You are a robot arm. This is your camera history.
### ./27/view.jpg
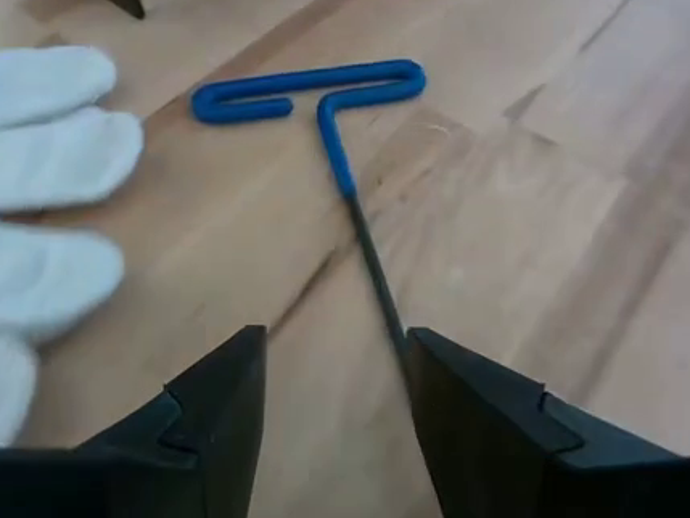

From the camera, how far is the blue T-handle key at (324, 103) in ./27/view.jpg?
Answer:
About 17.0cm
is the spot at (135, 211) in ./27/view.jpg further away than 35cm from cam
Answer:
No
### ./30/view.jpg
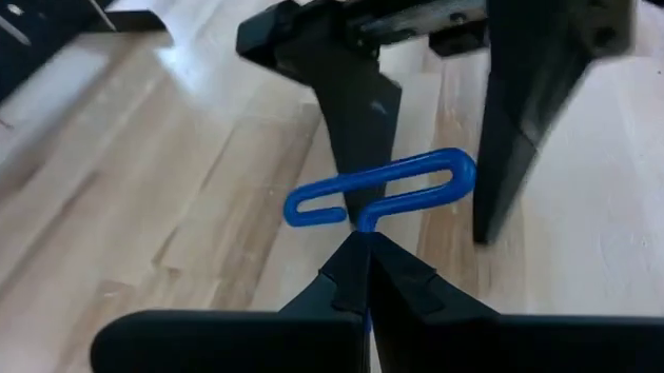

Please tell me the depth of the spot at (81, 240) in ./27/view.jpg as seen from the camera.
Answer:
About 12.7cm
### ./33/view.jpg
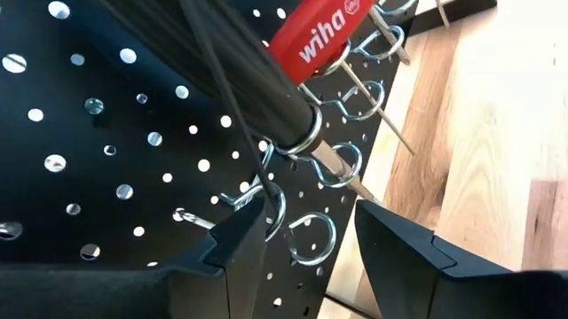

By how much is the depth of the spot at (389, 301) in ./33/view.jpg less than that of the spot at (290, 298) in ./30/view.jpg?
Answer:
7.4cm
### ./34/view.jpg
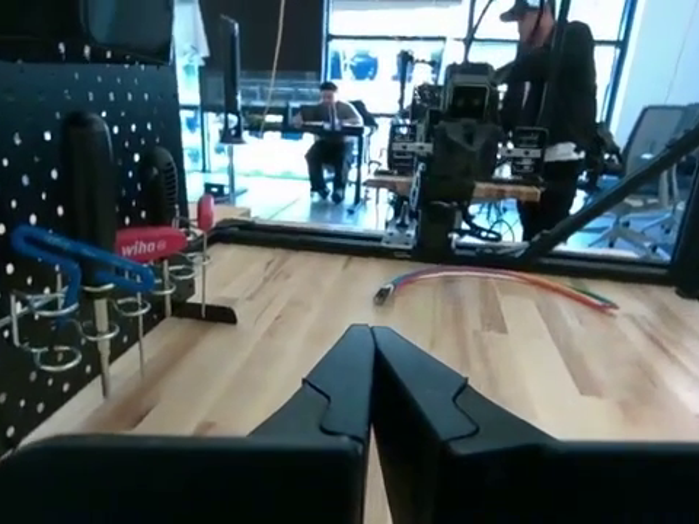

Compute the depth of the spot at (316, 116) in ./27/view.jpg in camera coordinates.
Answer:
About 17.1cm
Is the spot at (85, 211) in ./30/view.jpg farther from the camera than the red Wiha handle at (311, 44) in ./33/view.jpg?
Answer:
Yes
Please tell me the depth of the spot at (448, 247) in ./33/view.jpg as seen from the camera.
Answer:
About 6.6cm
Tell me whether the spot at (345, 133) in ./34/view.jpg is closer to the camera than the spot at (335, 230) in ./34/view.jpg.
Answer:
No
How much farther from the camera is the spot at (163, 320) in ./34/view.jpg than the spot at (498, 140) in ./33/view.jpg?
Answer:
28.6cm
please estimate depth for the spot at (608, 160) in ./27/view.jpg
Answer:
About 17.0cm
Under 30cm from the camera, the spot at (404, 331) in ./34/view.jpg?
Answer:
No
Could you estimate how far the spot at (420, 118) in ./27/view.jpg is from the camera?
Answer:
About 17.4cm
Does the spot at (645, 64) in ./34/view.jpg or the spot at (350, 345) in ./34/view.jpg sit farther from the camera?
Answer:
The spot at (645, 64) in ./34/view.jpg
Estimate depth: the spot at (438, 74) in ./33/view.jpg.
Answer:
About 22.9cm
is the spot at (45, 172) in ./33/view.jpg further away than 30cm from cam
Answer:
No
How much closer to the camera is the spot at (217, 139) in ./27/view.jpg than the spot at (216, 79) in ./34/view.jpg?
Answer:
318.0cm
